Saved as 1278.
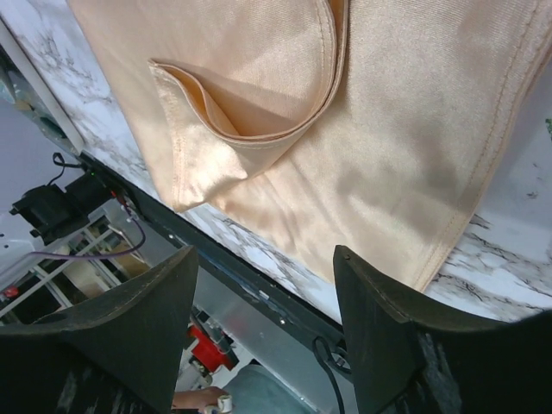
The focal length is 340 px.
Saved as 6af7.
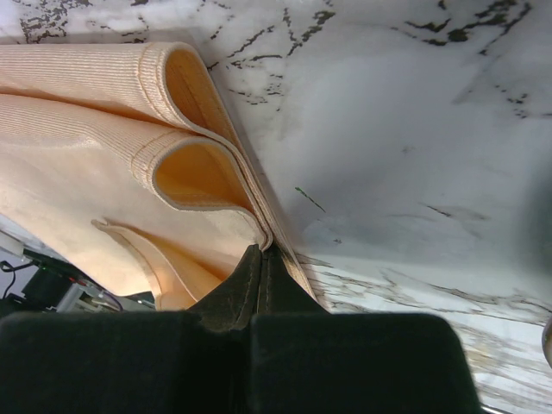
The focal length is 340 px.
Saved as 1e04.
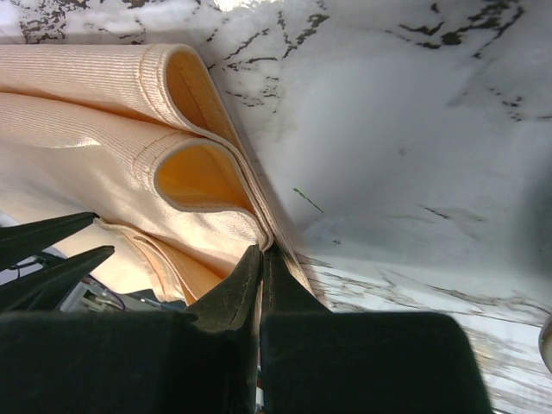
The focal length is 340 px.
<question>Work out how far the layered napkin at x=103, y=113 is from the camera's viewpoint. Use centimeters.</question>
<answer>Approx. 8.9 cm.</answer>
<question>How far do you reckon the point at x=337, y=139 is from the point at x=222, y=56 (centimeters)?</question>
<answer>Approx. 3.1 cm.</answer>
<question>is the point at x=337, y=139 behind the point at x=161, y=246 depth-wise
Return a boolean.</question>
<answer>False</answer>
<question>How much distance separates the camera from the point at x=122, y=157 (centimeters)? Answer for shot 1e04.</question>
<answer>Approx. 8.3 cm.</answer>
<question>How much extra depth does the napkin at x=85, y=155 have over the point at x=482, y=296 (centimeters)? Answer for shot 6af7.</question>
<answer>Approx. 2.0 cm.</answer>
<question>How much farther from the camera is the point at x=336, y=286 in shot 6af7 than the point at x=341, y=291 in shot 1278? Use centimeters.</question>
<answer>3.4 cm.</answer>
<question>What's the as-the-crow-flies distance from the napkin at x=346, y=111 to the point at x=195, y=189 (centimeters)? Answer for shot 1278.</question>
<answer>Approx. 17.2 cm.</answer>
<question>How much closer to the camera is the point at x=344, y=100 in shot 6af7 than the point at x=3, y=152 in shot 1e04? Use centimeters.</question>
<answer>10.5 cm.</answer>
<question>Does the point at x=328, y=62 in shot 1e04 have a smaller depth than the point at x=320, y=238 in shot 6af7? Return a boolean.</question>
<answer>True</answer>
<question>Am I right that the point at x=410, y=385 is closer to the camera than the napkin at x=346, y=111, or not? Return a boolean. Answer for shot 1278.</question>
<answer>True</answer>
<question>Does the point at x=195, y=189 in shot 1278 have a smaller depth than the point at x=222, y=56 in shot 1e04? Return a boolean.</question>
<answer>False</answer>
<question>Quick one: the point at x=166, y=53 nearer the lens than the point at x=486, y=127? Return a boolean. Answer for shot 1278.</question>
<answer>False</answer>
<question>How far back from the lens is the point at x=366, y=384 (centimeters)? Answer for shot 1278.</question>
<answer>Approx. 9.4 cm.</answer>
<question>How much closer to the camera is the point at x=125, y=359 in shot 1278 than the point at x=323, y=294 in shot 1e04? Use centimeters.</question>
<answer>10.4 cm.</answer>
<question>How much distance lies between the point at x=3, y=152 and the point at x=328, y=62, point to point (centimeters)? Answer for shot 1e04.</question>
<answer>Approx. 18.9 cm.</answer>
